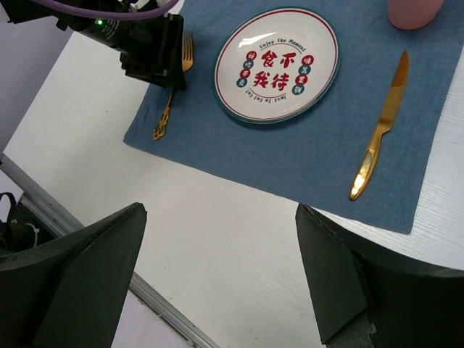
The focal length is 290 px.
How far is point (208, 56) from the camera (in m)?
0.507
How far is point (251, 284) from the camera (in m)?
0.386
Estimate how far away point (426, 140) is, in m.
0.344
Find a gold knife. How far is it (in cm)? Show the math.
Location: (380, 130)
Edges: (355, 199), (409, 59)
Size in the image = √((409 - 355)² + (199 - 59)²) = 150 px
Physical size ≈ 20.2 cm
Distance from the camera = focal length · physical size / size in the image = 290 · 20.2 / 150 = 39.1 cm
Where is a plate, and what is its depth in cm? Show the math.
Location: (275, 112)
Edges: (217, 92), (337, 38)
Size in the image = √((337 - 217)² + (92 - 38)²) = 132 px
Physical size ≈ 19.6 cm
Distance from the camera = focal length · physical size / size in the image = 290 · 19.6 / 132 = 43.1 cm
